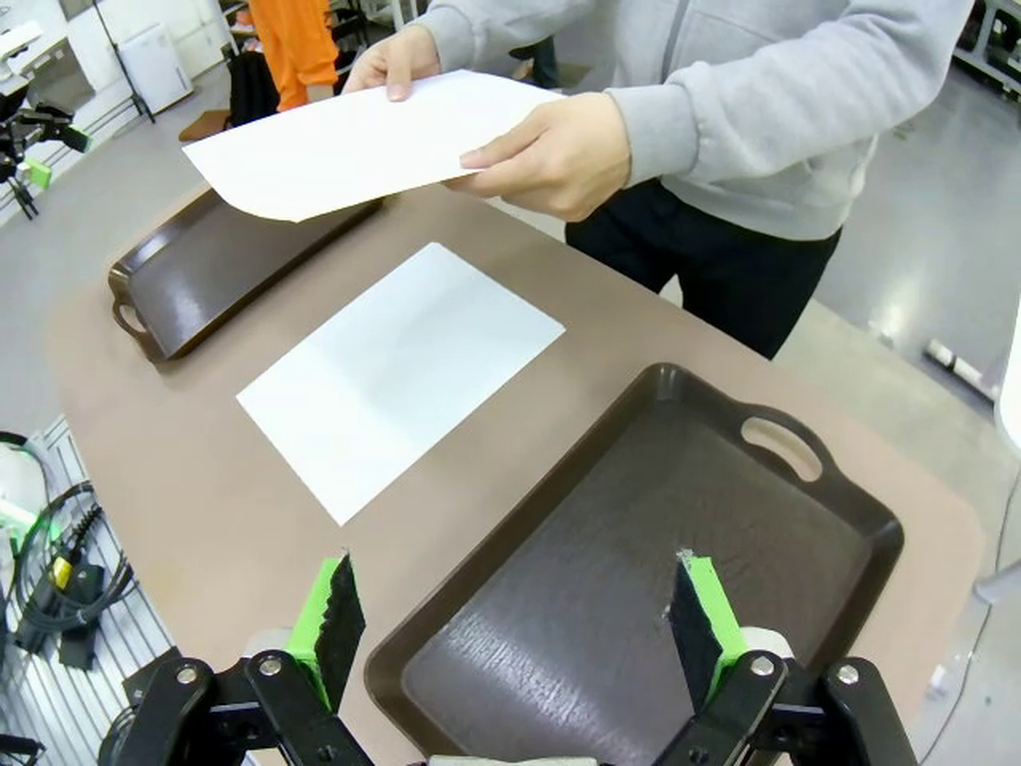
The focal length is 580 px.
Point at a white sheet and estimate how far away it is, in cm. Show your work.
Position in the image: (356, 402)
Edge pixels: (287, 462), (497, 282)
Span in pixels = √((497 − 287)² + (462 − 282)²) = 277 px
Real span ≈ 29.7 cm
Distance = focal length × real span ÷ span in pixels = 580 × 29.7 ÷ 277 = 62.2 cm
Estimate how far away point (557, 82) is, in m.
2.603
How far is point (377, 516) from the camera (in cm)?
49.7
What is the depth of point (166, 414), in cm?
58.2
